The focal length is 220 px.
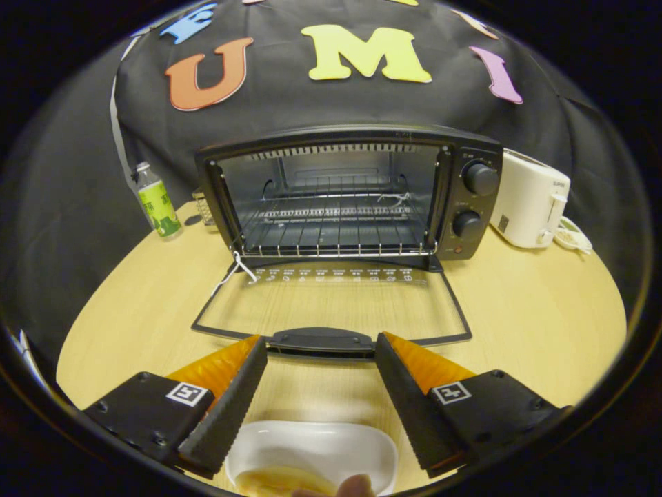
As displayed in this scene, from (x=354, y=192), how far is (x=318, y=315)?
269mm

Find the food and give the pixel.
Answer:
(281,481)

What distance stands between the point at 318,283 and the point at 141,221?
757mm

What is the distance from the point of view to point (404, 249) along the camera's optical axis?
240 mm

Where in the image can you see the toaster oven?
(349,197)

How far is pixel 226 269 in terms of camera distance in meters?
0.297

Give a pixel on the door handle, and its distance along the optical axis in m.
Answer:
[321, 341], 0.153 m

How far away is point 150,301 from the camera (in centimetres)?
24.0

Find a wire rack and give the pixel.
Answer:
(332,235)

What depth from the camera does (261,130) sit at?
0.474 metres

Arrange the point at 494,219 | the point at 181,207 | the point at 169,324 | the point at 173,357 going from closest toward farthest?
the point at 173,357 → the point at 169,324 → the point at 494,219 → the point at 181,207

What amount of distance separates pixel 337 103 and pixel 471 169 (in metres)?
0.441

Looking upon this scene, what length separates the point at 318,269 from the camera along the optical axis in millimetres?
288

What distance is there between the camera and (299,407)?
0.136 meters

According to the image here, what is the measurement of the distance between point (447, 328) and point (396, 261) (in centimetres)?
12.2

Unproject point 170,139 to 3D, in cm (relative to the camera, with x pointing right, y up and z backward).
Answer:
(-48.0, 38.6, -45.3)

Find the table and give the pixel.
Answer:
[536,310]

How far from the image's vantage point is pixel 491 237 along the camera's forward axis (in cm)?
32.7

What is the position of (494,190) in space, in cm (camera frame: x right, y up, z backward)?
(17.6, 7.2, -18.0)

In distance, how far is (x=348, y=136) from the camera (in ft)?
0.562

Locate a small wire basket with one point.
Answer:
(203, 205)

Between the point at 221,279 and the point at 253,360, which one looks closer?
the point at 253,360

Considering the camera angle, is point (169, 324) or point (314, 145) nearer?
point (314, 145)
